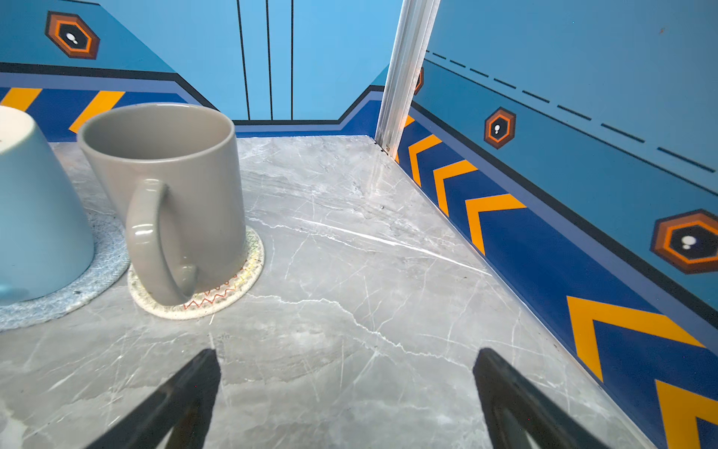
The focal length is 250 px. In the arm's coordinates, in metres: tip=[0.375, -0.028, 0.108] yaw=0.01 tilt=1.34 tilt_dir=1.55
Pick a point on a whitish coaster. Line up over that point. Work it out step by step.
Whitish coaster: pixel (229, 290)
Where the gripper would land: (324, 433)
Gap right in the image ≈ -0.087 m
Gap up in the image ≈ 0.086 m
Image right, in the arm's axes = (cos(yaw), sin(yaw)) = (cos(0.01), sin(0.01)) = (1.000, 0.010)
Image up, in the arm's axes = (-sin(yaw), cos(yaw)) = (-0.010, 1.000)
Move = gap right × image right + gap up × image up = -0.087 × (1.000, 0.010) + 0.086 × (-0.010, 1.000) = (-0.088, 0.085) m
New position = tip + move = (0.375, -0.028) + (-0.088, 0.085) = (0.287, 0.057) m
Distance to move = √((-0.088)² + 0.085²) = 0.122 m
Already lined up (within 0.02 m)? 0.122 ≥ 0.02, so no
